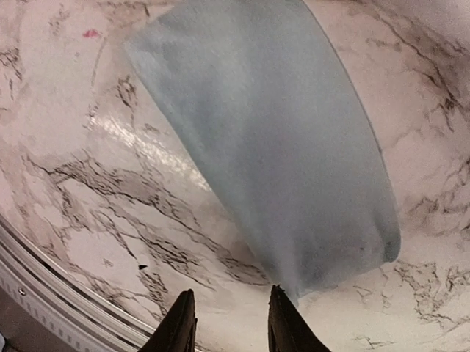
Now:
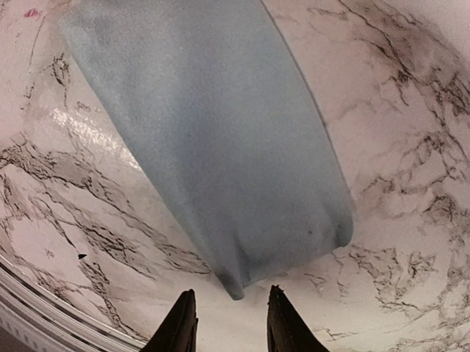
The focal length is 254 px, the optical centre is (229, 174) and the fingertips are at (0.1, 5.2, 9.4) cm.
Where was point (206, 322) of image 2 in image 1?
[258, 330]
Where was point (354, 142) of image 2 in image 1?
[405, 167]
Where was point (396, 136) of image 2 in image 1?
[442, 160]
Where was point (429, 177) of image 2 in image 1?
[468, 197]
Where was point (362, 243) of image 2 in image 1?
[407, 258]
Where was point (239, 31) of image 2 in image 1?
[305, 63]
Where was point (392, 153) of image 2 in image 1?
[437, 176]
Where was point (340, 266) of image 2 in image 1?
[385, 279]
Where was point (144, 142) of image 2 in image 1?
[217, 167]
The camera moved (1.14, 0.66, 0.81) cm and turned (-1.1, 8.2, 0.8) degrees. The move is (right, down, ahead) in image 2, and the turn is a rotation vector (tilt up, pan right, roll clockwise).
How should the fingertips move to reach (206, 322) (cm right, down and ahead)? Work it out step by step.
Match in image 1: (258, 330)
Lens distortion: too large to triangulate
Depth by eye ≈ 11.8 cm
Right of the camera ≈ -1.2 cm
Down from the camera ≈ 7.8 cm
Offset = (right, down, depth) − fingertips = (-1.2, 7.8, 11.8) − (0.1, 5.2, 9.4) = (-1.3, 2.6, 2.4) cm
Between the fingers? no
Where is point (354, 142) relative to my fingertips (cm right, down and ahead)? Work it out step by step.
Match in image 1: (405, 167)
Lens distortion: significant, but it mostly cancels in the depth
With the camera's turn undone = (405, 167) rotated by (1.1, -8.2, -0.8) degrees = (356, 161)
Disparity in y = 161 − 142 = 19 px
Pixels from centre = 161 − 174 = -13 px
Depth = (focal length × move down − pixels from centre × move ahead) ÷ disparity = (254 × 0.66 − (-13) × 0.81) ÷ 19 = (167.64 − (-10.53)) ÷ 19 = 178.17 ÷ 19 = 9.4 cm
Right of the camera ≈ 5.1 cm
Down from the camera ≈ -1.3 cm
Offset = (right, down, depth) − fingertips = (5.1, -1.3, 9.4) − (0.1, 5.2, 9.4) = (5.0, -6.5, 0.0) cm
Between the fingers? no
